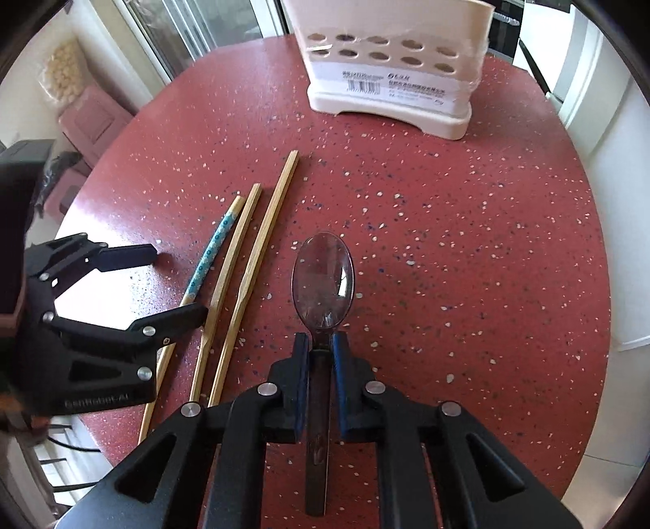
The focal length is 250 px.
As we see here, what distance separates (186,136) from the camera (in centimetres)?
23.8

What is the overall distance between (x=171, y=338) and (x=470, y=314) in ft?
0.560

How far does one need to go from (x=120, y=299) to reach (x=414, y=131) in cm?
30.2

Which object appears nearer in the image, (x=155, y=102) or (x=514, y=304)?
(x=514, y=304)

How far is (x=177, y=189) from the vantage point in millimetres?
203

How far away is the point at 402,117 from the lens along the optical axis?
0.562 ft

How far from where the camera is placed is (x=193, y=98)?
0.285 m

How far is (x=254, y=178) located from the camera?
0.186 meters

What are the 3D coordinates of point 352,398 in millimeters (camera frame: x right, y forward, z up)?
(11, 74, -39)

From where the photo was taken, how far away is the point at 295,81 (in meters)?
0.238

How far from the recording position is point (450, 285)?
0.133 meters

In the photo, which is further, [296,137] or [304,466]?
[296,137]

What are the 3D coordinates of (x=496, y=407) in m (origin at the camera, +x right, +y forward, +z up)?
(0.104, 0.104, -0.076)

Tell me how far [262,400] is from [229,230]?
0.133m

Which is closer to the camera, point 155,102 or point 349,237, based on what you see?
point 349,237

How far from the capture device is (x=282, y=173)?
0.175 meters

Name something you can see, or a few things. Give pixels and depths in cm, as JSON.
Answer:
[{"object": "bench", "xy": [467, 228], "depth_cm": 14.2}, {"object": "spoon", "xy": [324, 281], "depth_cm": 12.6}, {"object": "utensil holder", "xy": [390, 69], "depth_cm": 13.3}]

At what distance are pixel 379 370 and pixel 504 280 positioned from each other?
0.098 metres
